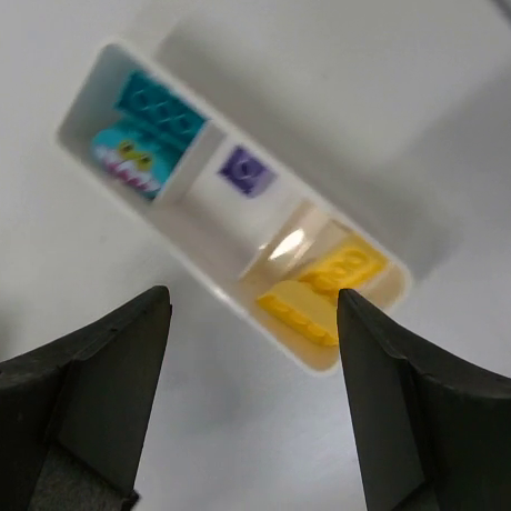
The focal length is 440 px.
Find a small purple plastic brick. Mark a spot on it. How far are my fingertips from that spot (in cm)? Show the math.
Where the fingertips would meet: at (251, 297), depth ~ 14.9 cm
Small purple plastic brick: at (242, 169), depth ~ 32.4 cm
Ahead = object depth - fingertip depth = 32.4 - 14.9 = 17.5 cm
Right of the fingertips ~ -1.3 cm
Down from the fingertips ~ -7.2 cm
Straight-line distance = sqrt(ahead**2 + right**2 + down**2) = sqrt(17.5**2 + (-1.3)**2 + (-7.2)**2) = 19.0 cm
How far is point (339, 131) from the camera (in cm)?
32.6
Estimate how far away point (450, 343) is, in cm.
32.6
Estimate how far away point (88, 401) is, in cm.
8.5
